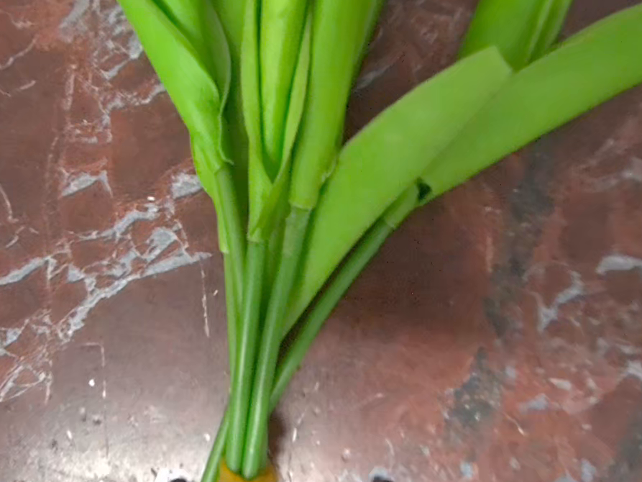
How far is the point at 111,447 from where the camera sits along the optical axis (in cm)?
15.2

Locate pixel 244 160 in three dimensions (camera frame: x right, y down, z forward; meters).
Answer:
(-0.020, -0.019, 0.121)

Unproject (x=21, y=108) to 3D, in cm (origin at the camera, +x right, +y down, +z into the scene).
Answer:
(-9.4, -3.9, 14.2)

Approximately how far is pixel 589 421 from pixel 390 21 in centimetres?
11.5

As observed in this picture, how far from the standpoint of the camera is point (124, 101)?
0.460ft

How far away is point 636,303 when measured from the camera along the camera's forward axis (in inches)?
5.40

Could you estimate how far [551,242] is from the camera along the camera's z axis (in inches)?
5.39

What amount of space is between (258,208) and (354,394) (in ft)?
0.205

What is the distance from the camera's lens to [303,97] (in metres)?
0.108

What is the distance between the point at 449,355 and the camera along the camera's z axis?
0.142 metres

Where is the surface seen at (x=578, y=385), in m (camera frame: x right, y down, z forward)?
(0.069, 0.037, 0.140)

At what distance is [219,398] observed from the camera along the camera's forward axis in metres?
0.147

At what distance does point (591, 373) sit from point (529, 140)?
6.3cm

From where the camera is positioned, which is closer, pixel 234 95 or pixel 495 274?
pixel 234 95

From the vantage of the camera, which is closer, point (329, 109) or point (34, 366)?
point (329, 109)

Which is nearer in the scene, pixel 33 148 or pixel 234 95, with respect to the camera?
pixel 234 95

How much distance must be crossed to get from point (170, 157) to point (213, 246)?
2.8cm

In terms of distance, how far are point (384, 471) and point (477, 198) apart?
78 millimetres

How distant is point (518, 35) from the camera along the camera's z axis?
119mm

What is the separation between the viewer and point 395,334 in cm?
14.2

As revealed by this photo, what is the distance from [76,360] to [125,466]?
35 mm
